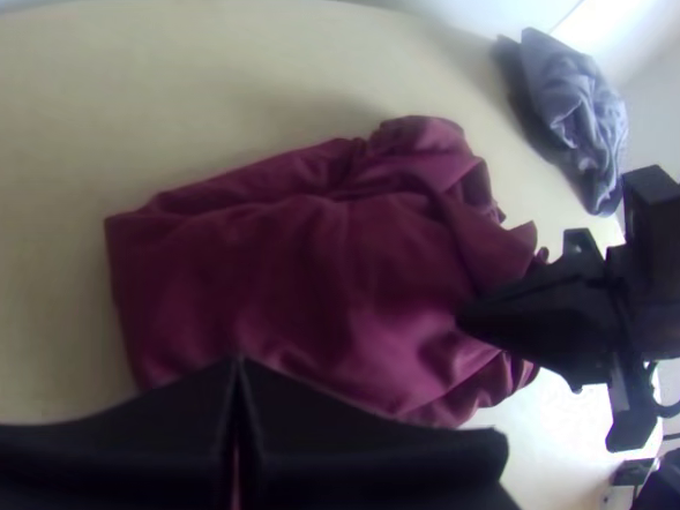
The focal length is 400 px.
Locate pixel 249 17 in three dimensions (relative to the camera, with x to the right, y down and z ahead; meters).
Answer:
(-0.069, -0.218, 0.312)

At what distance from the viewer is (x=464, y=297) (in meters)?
0.237

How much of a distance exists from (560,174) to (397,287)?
41.7cm

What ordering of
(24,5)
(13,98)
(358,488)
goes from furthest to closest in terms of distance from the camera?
(24,5) → (13,98) → (358,488)

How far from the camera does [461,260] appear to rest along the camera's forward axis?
248 millimetres

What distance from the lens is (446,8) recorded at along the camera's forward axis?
0.631m

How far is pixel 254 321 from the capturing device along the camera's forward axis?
0.177 metres

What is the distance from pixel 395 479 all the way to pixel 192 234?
15.5 centimetres

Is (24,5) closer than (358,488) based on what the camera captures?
No

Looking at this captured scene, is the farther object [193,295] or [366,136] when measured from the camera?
[366,136]

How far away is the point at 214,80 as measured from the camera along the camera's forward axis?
10.46 inches

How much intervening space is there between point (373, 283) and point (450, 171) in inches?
4.77

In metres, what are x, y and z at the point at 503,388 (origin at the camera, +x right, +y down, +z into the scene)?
(0.124, 0.093, 0.263)

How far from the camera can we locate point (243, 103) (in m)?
0.270

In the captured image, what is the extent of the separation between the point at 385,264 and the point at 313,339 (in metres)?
0.057

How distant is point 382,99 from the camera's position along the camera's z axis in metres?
0.346

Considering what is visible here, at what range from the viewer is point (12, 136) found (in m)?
0.179

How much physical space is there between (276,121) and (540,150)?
1.219 feet

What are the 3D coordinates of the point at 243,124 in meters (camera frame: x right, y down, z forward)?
(-0.064, -0.092, 0.262)

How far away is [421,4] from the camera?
1.961 feet

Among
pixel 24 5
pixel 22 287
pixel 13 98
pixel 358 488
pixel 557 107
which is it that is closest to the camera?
pixel 358 488

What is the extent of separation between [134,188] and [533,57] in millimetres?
530

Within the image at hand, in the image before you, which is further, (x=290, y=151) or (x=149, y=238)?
(x=290, y=151)
